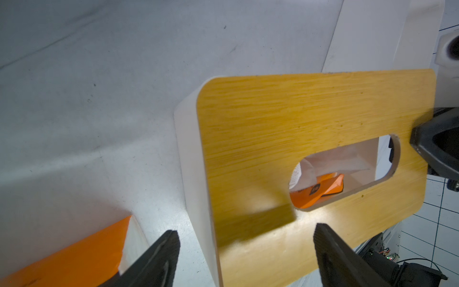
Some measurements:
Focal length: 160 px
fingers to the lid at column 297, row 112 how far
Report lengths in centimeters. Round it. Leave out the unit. 7
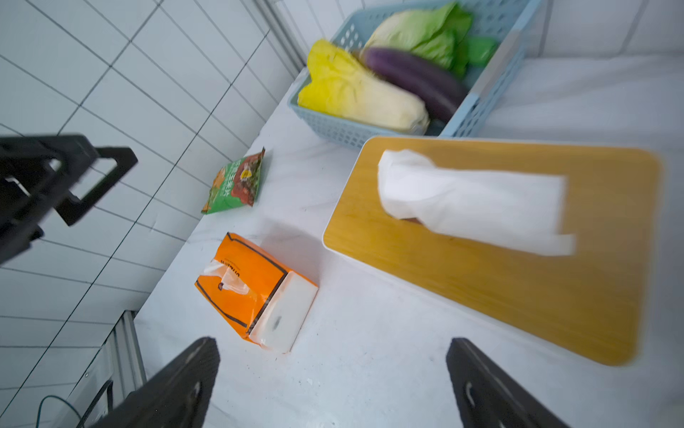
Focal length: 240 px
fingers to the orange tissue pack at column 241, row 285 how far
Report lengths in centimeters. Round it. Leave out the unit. 22
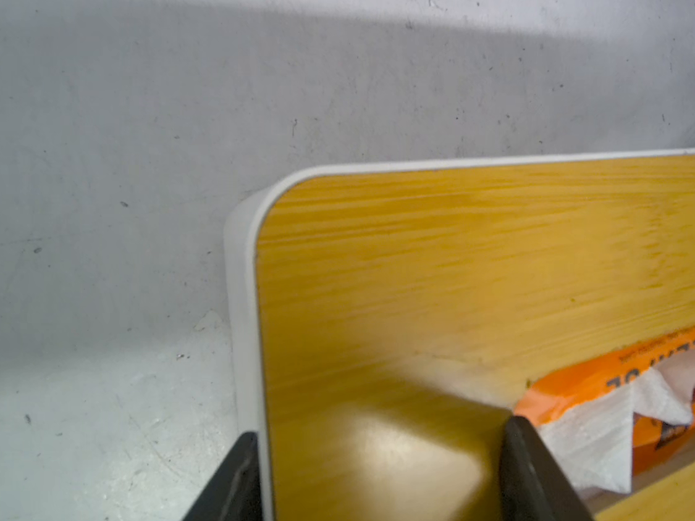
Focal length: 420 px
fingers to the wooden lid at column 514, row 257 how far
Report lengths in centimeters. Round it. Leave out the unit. 5
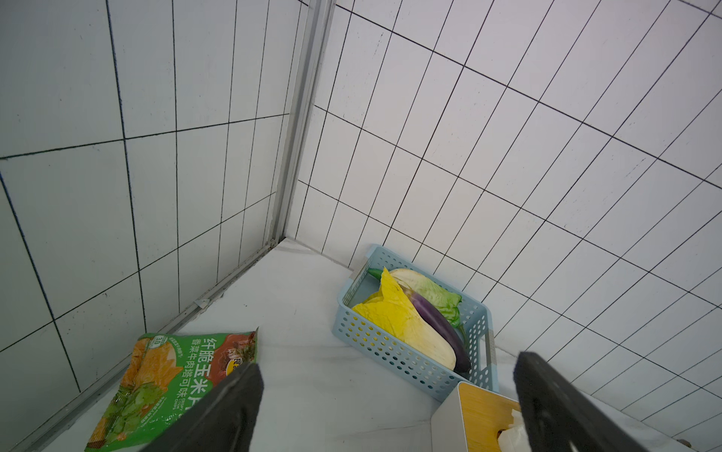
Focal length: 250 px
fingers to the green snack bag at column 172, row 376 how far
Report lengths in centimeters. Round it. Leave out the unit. 34
